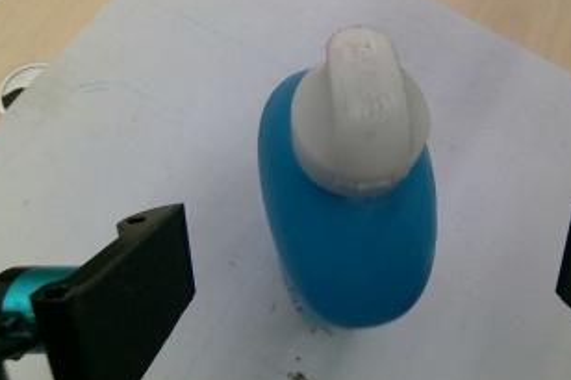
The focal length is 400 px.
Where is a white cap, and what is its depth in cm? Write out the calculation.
Pixel: (360, 115)
Opposite edges: (317, 183), (398, 61)
Apparent size = sqrt((398 - 317)**2 + (183 - 61)**2) = 146 px
True size ~ 3.2 cm
Depth = focal length * true size / apparent size = 400 * 3.2 / 146 = 8.8 cm
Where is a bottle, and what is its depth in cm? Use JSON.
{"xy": [343, 154], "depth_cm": 8.6}
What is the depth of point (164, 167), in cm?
27.8
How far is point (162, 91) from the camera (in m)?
0.292
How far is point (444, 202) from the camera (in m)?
0.292
